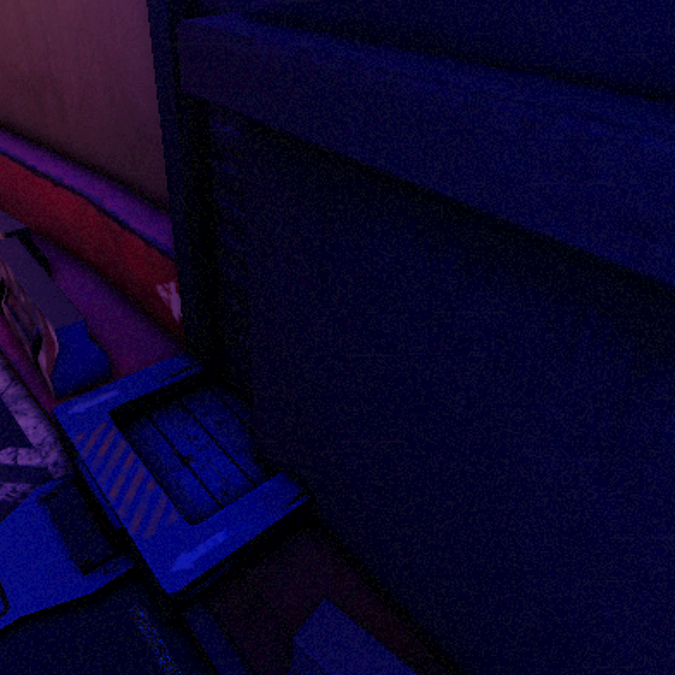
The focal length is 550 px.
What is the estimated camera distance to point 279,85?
2809 millimetres

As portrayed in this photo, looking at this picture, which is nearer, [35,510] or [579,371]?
[579,371]

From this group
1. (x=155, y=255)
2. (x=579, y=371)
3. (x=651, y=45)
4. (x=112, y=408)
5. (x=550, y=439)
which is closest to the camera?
(x=651, y=45)

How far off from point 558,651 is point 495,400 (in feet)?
4.99

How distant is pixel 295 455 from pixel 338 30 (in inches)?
136

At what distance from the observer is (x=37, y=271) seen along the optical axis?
678 centimetres

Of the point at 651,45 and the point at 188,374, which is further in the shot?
the point at 188,374

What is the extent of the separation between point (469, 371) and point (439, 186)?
110 centimetres

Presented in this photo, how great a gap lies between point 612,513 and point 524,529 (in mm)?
598

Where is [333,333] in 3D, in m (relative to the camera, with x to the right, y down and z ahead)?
(-0.02, -0.05, 3.82)

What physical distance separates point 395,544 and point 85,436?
124 inches

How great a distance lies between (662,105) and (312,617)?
3.30 metres

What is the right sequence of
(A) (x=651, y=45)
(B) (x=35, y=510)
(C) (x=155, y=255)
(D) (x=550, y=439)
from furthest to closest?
(C) (x=155, y=255) > (B) (x=35, y=510) > (D) (x=550, y=439) > (A) (x=651, y=45)

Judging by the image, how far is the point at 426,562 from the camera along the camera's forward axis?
399 cm

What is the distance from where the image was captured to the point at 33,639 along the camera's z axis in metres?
4.52

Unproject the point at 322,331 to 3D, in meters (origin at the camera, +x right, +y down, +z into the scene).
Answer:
(-0.10, -0.07, 3.91)

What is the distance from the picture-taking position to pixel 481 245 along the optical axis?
2565 mm

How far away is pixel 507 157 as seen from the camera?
6.45 ft

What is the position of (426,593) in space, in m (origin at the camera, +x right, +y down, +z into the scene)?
(0.64, 1.77, 4.14)

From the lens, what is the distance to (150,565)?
4509 mm

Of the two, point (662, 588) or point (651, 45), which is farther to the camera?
point (662, 588)

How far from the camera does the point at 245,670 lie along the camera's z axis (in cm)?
419

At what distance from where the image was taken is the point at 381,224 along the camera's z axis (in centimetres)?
304
